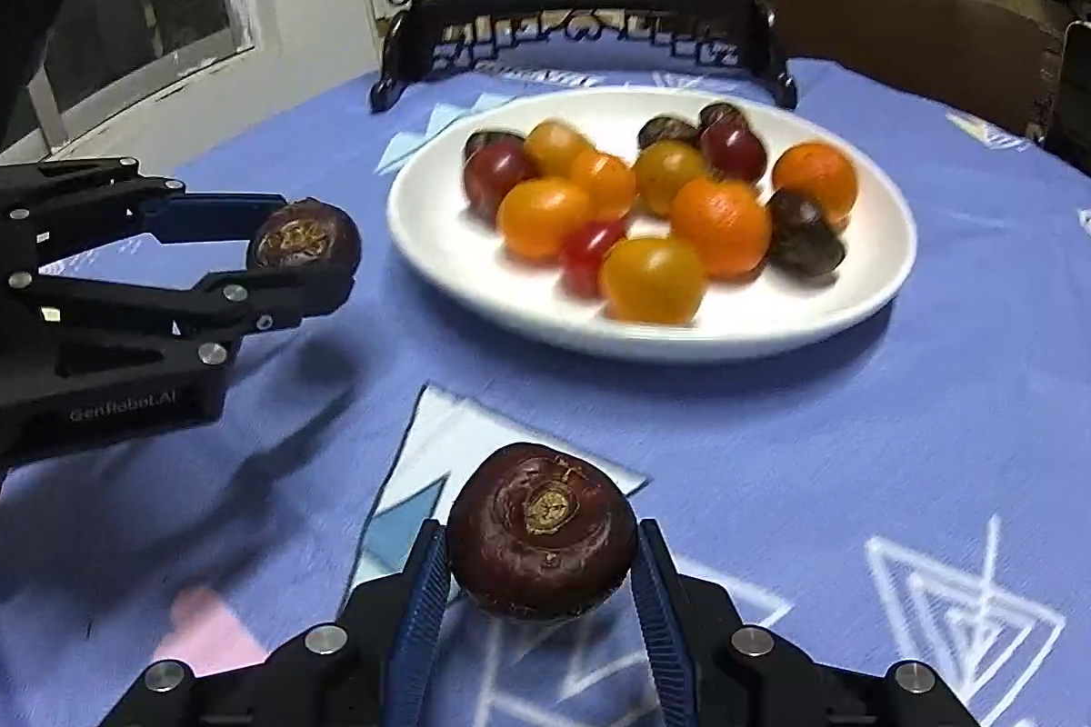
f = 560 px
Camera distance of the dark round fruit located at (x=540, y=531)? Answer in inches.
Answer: 4.4 in
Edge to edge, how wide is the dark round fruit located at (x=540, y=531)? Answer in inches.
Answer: 1.6 in
